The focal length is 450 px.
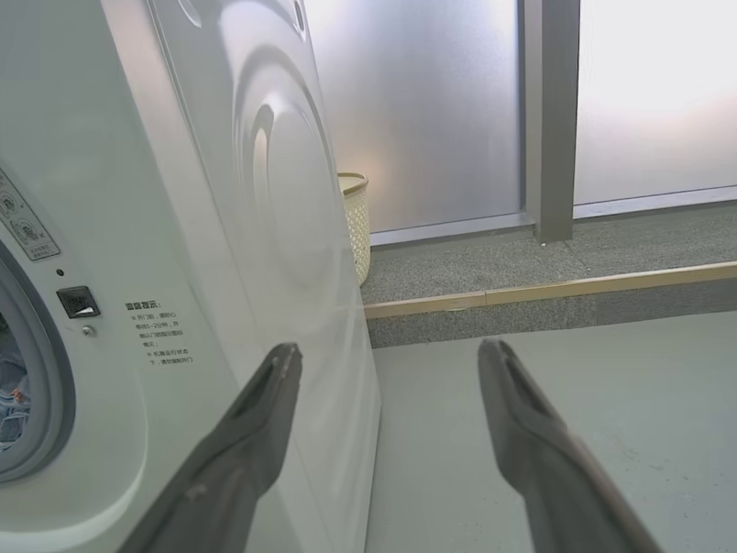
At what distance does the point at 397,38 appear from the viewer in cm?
104.4

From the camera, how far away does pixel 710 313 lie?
976mm

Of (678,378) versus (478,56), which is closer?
(678,378)

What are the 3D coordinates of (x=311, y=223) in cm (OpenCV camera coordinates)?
(-6.4, -5.9, 50.8)

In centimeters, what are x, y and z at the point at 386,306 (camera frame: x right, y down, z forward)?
(4.1, 7.1, 104.4)

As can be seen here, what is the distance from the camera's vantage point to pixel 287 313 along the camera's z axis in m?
0.41

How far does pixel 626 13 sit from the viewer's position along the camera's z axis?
3.238 ft

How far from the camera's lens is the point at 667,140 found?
1.11 m

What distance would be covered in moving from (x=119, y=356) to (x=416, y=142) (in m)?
0.96

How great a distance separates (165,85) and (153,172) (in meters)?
0.05

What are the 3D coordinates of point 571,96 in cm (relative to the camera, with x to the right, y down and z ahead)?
(45.5, -40.4, 99.5)

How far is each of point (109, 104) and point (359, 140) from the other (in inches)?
37.81

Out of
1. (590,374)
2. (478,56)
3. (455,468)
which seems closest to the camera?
(455,468)

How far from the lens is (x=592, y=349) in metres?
0.94

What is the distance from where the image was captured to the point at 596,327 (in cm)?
101.4

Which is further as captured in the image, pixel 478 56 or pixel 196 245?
pixel 478 56

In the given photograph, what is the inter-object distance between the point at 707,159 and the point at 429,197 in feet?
2.41

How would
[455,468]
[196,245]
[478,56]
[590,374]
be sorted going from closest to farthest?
[196,245]
[455,468]
[590,374]
[478,56]

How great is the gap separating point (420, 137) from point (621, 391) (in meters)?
0.74

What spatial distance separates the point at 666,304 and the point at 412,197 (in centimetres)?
66.4

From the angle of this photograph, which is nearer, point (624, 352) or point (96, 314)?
point (96, 314)

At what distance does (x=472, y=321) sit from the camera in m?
1.05

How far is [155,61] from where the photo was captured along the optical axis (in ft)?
0.82
